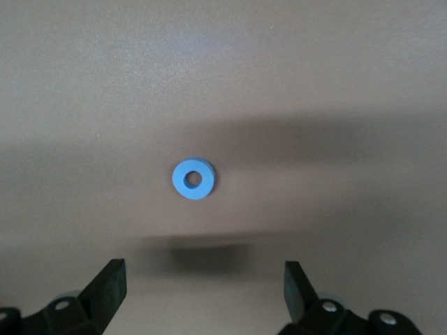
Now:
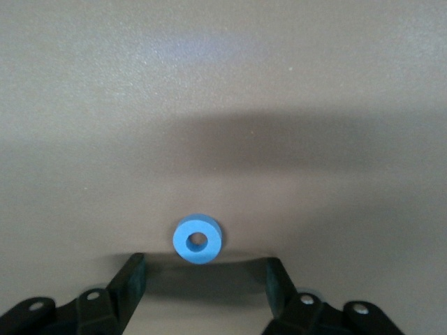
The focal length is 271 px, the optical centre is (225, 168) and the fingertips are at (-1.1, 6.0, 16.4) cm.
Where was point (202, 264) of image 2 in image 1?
[196, 200]
